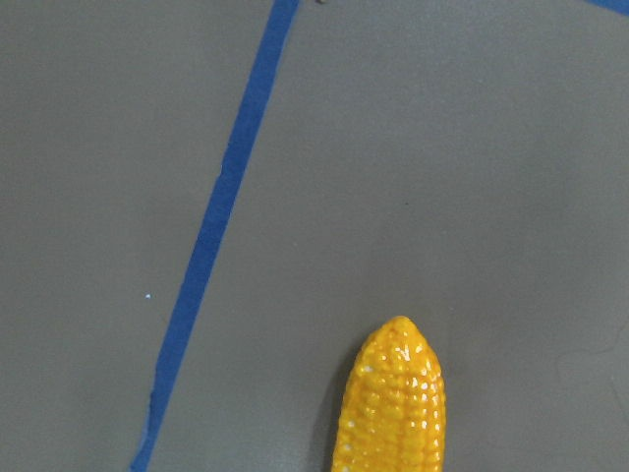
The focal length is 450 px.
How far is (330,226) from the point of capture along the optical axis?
0.185m

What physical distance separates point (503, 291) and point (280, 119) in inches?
4.52

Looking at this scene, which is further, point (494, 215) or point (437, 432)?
point (494, 215)

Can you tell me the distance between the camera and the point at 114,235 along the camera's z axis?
187 millimetres

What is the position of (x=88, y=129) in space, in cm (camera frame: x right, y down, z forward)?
(-9.0, -4.2, 18.1)

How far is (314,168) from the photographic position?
0.182m

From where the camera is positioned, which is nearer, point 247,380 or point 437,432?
point 437,432

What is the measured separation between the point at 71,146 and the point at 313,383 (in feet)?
0.457

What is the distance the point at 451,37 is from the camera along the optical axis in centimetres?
17.5

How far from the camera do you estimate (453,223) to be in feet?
0.602

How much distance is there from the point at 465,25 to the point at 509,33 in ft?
0.057

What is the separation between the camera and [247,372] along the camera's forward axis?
193mm

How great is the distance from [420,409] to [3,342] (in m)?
0.175

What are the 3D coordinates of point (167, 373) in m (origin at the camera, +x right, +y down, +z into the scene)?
(-0.063, 0.059, 0.194)

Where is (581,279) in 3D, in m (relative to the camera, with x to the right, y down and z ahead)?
(0.109, 0.019, 0.186)

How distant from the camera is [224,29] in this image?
176 millimetres

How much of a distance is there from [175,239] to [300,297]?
57 mm

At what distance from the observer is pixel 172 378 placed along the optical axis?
7.66 inches

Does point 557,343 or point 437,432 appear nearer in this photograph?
point 437,432

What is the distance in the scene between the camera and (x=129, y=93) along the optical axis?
0.179m
